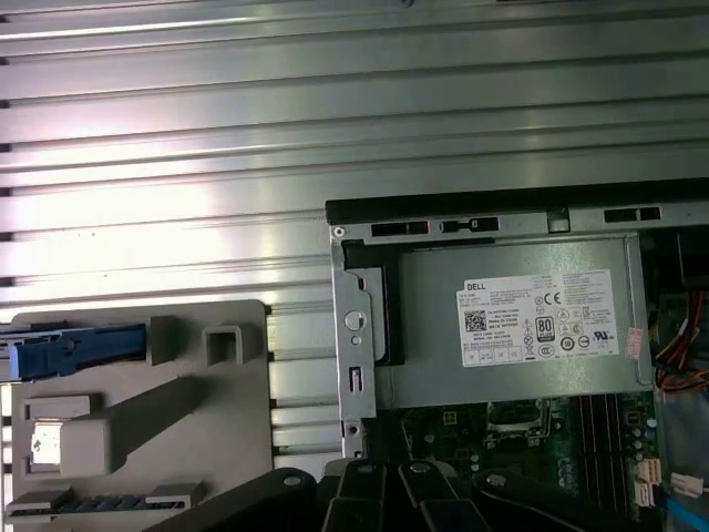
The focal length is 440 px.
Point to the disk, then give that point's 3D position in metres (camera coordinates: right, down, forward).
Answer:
(83, 347), at (-0.162, 0.045, 0.259)

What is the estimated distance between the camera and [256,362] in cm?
36.8

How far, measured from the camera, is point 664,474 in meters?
0.35

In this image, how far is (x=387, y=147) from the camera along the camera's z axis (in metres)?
0.38

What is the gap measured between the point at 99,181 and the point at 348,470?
1.228ft

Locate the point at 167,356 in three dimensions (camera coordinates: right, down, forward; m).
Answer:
(-0.152, 0.069, 0.354)

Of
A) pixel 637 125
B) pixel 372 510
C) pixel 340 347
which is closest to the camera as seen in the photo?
pixel 372 510

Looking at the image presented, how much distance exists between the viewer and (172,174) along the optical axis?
15.05 inches

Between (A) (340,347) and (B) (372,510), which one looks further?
(A) (340,347)

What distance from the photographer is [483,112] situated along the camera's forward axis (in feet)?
1.25

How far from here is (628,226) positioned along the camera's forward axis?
20.9 cm

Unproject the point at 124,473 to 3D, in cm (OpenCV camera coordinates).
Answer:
(-19.1, 16.8, 36.1)

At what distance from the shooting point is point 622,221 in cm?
20.9

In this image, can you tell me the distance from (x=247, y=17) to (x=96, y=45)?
5.43 inches

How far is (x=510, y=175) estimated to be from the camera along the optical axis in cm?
37.9

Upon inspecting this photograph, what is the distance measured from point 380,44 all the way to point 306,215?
6.53 inches

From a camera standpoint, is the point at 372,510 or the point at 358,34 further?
the point at 358,34

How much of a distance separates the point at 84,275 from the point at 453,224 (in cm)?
33.1

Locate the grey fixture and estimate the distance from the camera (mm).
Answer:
(166, 422), 314 mm
